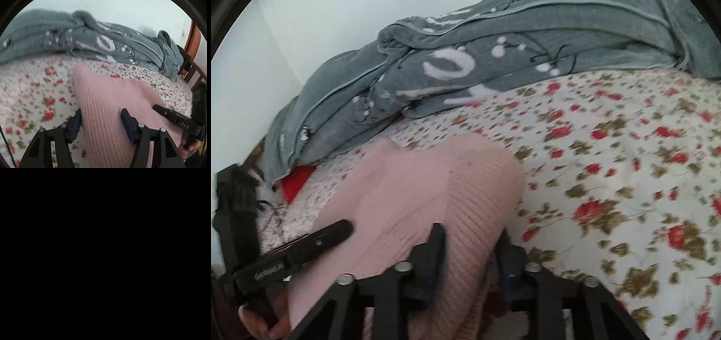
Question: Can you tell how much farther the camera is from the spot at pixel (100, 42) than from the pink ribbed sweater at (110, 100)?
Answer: 6.5 in

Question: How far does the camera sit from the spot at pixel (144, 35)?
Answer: 22.1 in

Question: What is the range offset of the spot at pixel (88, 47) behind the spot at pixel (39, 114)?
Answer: 6.8 in

